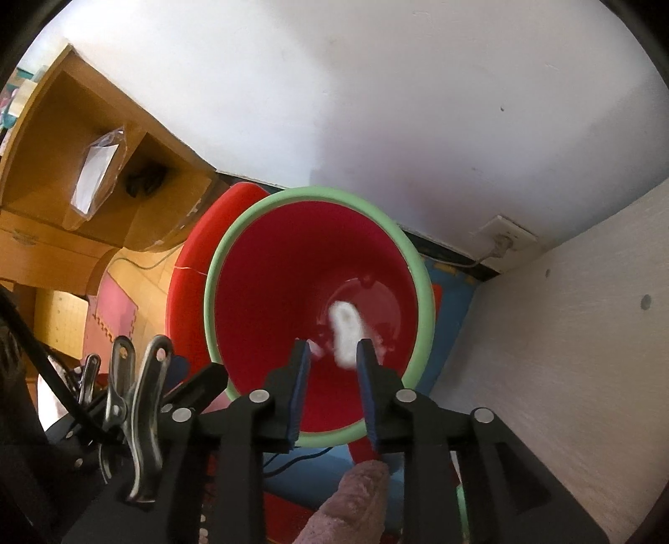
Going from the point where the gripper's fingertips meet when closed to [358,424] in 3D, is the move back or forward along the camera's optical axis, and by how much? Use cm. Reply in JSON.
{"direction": "forward", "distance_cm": 6.0}

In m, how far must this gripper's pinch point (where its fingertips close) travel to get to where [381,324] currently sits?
0.326

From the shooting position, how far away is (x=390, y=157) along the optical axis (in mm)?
336

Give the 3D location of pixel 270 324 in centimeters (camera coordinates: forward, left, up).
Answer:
(37.3, 9.7, -6.5)

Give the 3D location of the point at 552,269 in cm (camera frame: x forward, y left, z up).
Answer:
(26.2, -30.0, 1.6)

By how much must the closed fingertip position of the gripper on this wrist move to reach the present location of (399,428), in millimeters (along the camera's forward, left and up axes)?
(-60, -19, -10)

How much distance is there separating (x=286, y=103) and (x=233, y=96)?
99 mm

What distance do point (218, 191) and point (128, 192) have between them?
0.430 metres

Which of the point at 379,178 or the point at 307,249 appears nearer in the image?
the point at 307,249

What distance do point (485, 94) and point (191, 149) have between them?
0.761 m

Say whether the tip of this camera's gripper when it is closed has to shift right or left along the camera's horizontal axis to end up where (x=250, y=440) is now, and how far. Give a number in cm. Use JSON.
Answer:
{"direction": "left", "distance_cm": 2.5}

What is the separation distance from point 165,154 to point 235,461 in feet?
2.877

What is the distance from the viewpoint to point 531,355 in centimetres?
24.7

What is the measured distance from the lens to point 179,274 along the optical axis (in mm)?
274

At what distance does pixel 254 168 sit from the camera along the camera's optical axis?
60.7 centimetres

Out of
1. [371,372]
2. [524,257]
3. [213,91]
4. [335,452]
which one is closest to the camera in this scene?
[371,372]

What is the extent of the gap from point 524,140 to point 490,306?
15.27 inches

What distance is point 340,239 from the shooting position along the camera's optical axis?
13.23 inches

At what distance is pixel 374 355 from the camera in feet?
0.351

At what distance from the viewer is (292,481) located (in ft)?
2.230

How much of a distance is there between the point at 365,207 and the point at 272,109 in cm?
25.0

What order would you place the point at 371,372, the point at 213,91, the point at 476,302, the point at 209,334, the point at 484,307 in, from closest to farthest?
the point at 371,372, the point at 209,334, the point at 213,91, the point at 484,307, the point at 476,302

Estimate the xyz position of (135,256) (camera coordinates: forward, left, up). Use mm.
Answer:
(961, 957, 117)

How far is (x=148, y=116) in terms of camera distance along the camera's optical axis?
0.423 metres

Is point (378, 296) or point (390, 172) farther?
point (378, 296)

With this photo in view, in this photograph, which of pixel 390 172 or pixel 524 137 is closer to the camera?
pixel 524 137

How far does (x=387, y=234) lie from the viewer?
218 mm
